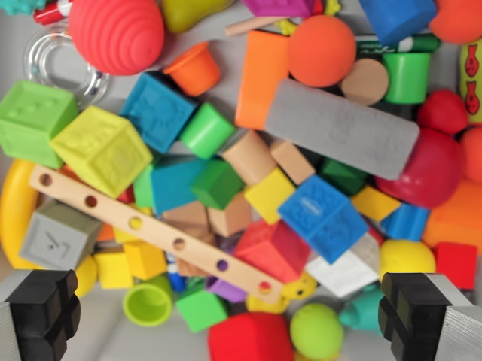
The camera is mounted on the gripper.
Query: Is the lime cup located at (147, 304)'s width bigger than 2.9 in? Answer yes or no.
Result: No.
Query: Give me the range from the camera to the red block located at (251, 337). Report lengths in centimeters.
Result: 42 cm.
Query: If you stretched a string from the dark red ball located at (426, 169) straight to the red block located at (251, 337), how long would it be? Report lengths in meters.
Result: 0.25 m.
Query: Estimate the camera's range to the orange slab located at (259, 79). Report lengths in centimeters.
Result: 37 cm.
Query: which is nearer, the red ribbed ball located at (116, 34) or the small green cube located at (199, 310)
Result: The red ribbed ball.
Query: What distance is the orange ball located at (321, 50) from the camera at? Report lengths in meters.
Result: 0.32 m.
